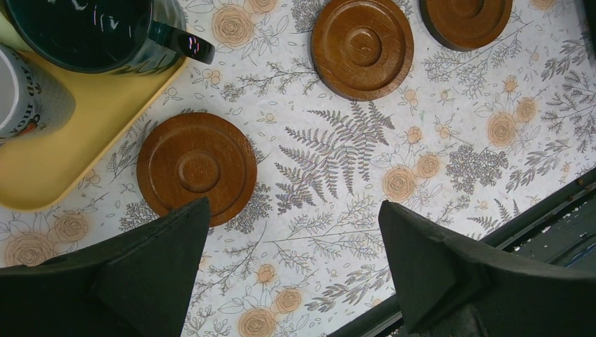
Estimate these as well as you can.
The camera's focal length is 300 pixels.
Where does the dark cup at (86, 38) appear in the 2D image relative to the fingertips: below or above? Above.
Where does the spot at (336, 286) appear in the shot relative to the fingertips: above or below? Below.
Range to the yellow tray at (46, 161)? 26.6 centimetres.
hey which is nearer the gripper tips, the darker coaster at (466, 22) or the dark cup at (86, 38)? The dark cup.
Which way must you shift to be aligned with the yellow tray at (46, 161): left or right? Left.
